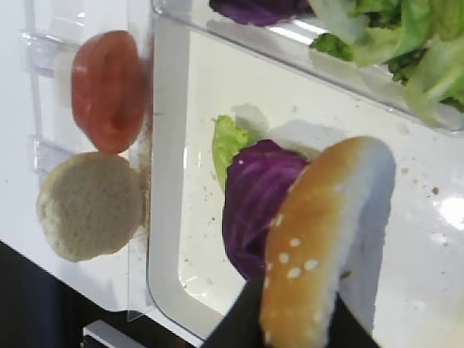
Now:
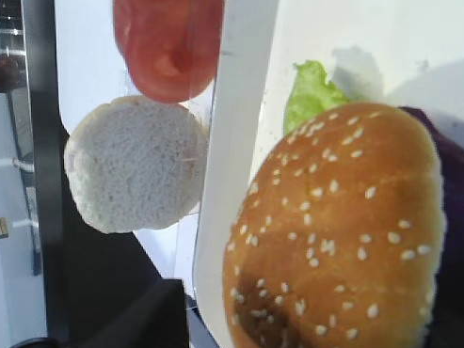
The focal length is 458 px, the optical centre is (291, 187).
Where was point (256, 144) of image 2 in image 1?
[184, 173]
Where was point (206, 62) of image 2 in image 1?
[135, 122]
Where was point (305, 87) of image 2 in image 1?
[223, 131]
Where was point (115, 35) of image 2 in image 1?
[73, 111]
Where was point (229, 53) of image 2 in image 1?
[160, 113]
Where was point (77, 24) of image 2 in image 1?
out of view
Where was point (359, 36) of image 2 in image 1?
[250, 95]
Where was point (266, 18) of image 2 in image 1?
[181, 88]
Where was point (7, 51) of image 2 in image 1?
out of view
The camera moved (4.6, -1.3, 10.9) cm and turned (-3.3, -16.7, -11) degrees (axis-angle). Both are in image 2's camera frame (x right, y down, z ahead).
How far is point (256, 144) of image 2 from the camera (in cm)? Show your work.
Match in image 1: (184, 173)
Lens distortion: small
Without the rotation = (184, 173) rotated by (3.3, 16.7, 11) degrees = (326, 140)
Disparity in x = 326 - 256 = 70 px
Pixels from centre = 326 - 291 = 35 px
Depth = (focal length * move right - pixels from centre * move ahead) / disparity = (458 * 4.6 - 35 * 10.9) / 70 = (2106.8 - 381.5) / 70 = 1725.3 / 70 = 24.6 cm
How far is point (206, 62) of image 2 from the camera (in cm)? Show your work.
Match in image 1: (135, 122)
Lens distortion: small
Without the rotation = (135, 122) rotated by (3.3, 16.7, 11) degrees = (289, 84)
Disparity in x = 289 - 206 = 83 px
Pixels from centre = 289 - 291 = -2 px
Depth = (focal length * move right - pixels from centre * move ahead) / disparity = (458 * 4.6 - (-2) * 10.9) / 83 = (2106.8 - (-21.8)) / 83 = 2128.6 / 83 = 25.6 cm
